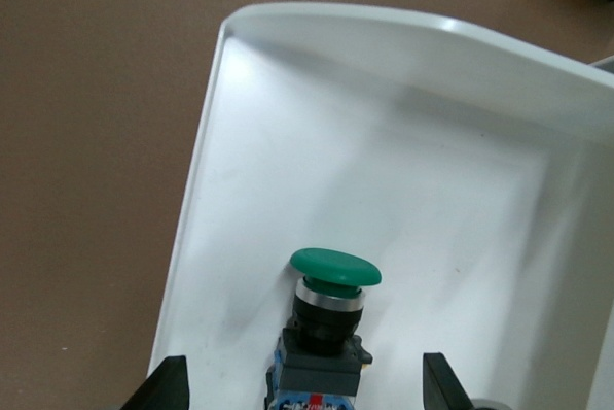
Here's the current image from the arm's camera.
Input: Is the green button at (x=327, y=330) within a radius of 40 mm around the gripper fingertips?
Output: yes
